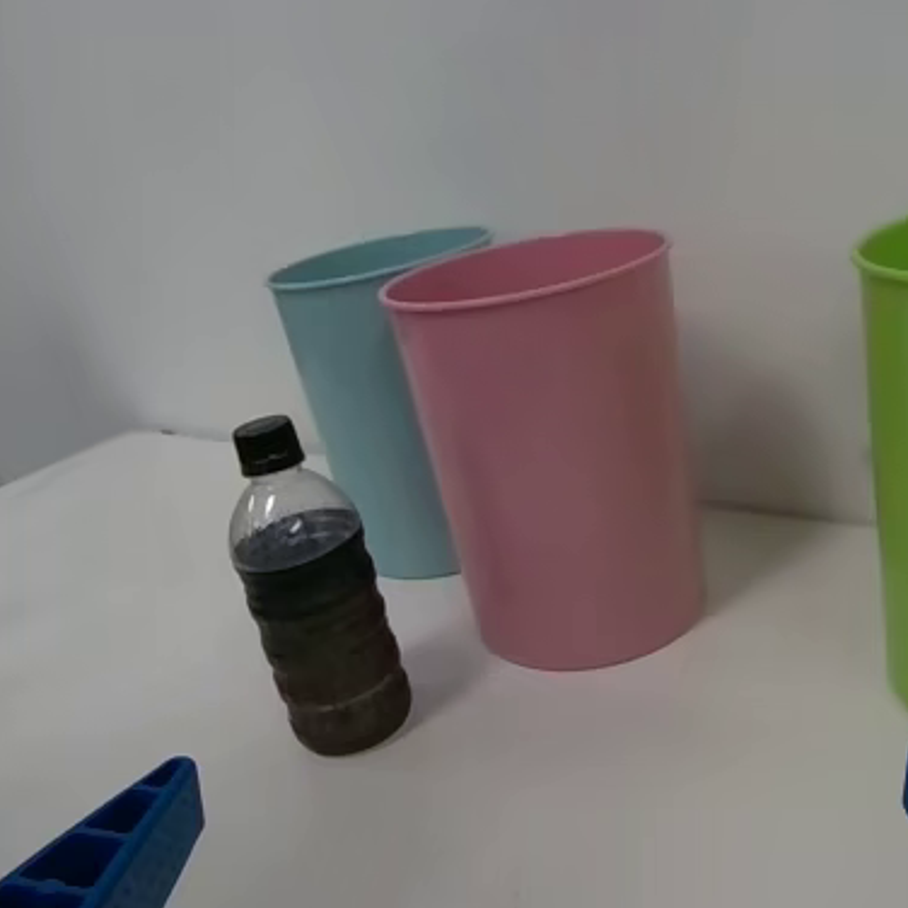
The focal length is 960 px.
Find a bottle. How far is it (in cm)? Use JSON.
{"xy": [303, 561], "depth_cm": 46.7}
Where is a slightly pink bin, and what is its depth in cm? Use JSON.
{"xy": [551, 411], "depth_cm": 48.1}
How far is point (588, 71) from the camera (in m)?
0.620
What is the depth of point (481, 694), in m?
0.547
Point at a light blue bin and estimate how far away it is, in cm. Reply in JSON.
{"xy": [351, 368], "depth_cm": 62.2}
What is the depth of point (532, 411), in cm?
48.1
